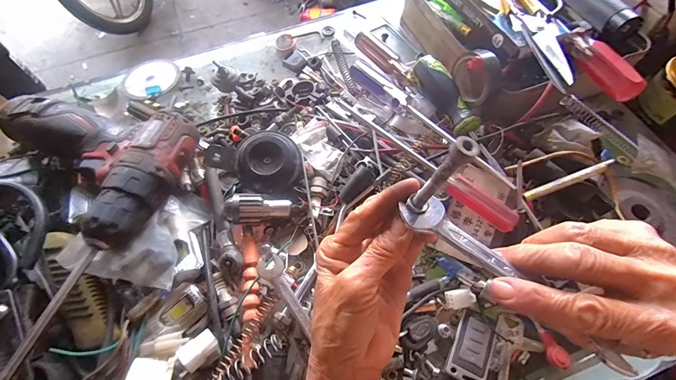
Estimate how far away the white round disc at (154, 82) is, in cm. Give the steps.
Edges: (125, 91), (178, 67)
Physical size ≈ 7.9 cm
Size in pixels = √((178 - 125)² + (91 - 67)²) = 58 px
Focal length ≈ 320 px
Depth = focal length × physical size / size in pixels = 320 × 7.9 / 58 = 43.6 cm
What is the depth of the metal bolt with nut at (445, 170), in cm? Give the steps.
Edges: (474, 140), (409, 207)
Physical size ≈ 5.3 cm
Size in pixels = √((474 - 409)² + (207 - 140)²) = 93 px
Depth = focal length × physical size / size in pixels = 320 × 5.3 / 93 = 18.2 cm
